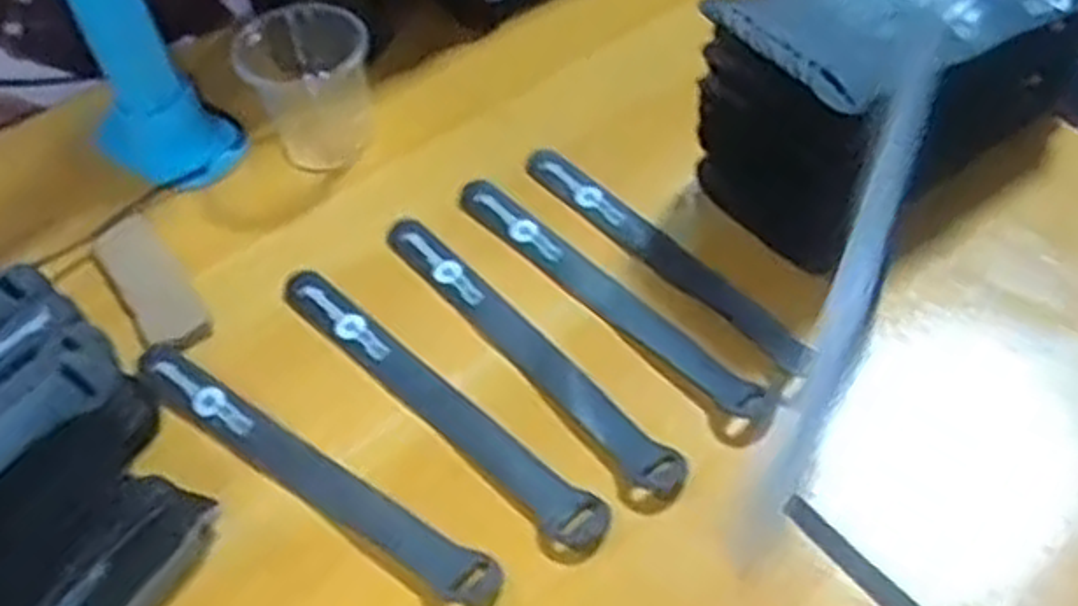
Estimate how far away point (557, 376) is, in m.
0.499
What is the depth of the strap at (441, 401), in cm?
48.2
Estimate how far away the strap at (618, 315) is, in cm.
51.8
